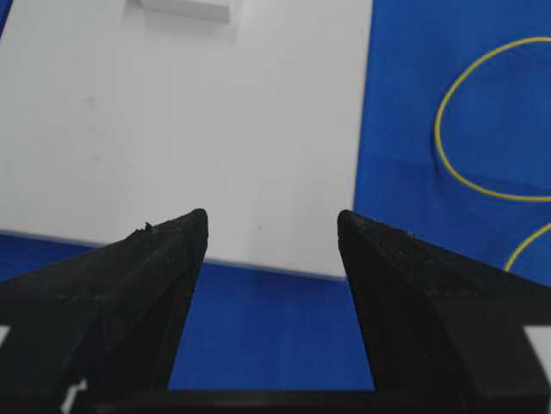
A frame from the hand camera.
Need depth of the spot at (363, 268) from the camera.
Approx. 136 mm.
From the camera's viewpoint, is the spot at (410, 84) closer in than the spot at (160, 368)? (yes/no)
No.
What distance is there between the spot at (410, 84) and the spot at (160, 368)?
Approx. 268 mm.
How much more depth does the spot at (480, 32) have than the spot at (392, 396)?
Approx. 267 mm.
